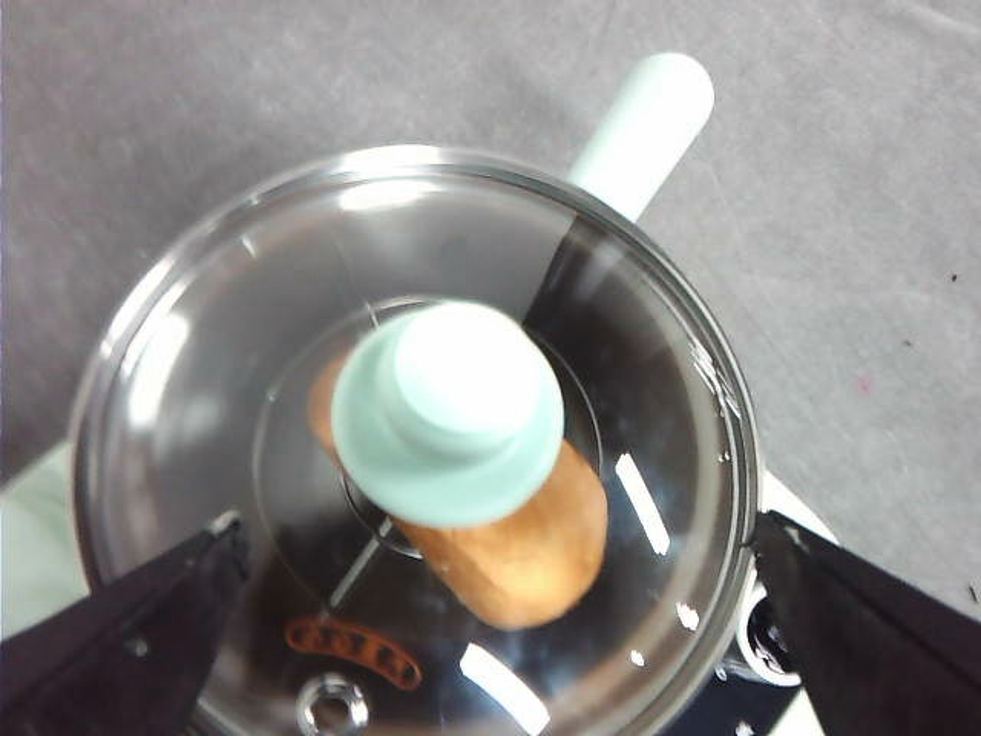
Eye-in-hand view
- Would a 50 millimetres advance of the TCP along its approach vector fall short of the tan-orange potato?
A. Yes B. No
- B.
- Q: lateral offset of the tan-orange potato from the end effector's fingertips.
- 4 millimetres right
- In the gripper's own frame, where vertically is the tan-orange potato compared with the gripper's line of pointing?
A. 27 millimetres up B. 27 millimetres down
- B.
